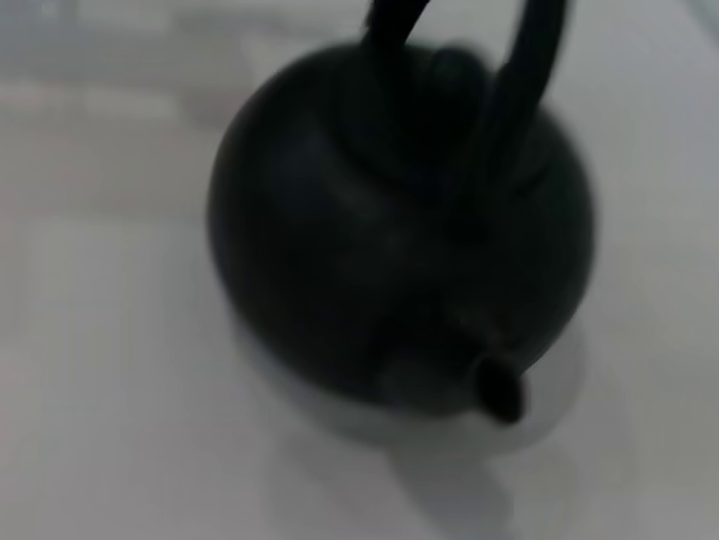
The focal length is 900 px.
Prompt: Camera-to-point (459, 441) range (inches)?
Response: Point (459, 441) sits about 12.7 in away.

Prompt: depth from camera for the teapot at (367, 252)
I need it in inches.
Response: Approximately 10.5 in.

Prompt: Give me the depth of point (596, 291). I need it in inches.
Response: 15.5 in.

Prompt: Tell me the distance from the viewpoint to point (472, 26). I need it in inches.
Response: 20.7 in or so.

Prompt: Of point (3, 174) and point (565, 150), which one is farther from the camera?
Response: Point (3, 174), it's more distant.

Prompt: Find the distance between point (146, 345) and the camera. I need it in inches.
Response: Around 12.6 in.

Prompt: What's the distance to point (309, 207) from the camera position (inches)?
Response: Point (309, 207) sits about 10.8 in away.

Prompt: Measure point (309, 207) to point (459, 441), straight line. I need it in inches.
Response: It's about 4.2 in.

